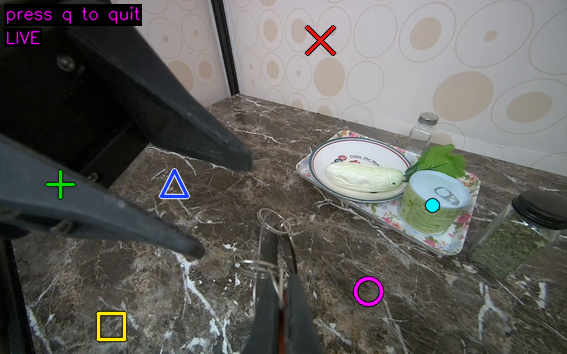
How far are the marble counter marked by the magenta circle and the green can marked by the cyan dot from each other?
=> 141 millimetres
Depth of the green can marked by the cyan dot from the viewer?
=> 275 millimetres
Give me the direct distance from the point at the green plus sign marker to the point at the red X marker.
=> 664 millimetres
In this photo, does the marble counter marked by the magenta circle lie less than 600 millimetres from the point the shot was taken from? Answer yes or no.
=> yes
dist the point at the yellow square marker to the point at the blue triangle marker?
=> 246 millimetres
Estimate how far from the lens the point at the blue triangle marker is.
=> 431 millimetres
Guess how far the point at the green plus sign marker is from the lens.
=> 58 millimetres
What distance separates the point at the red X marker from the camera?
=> 579 millimetres
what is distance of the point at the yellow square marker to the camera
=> 244 millimetres
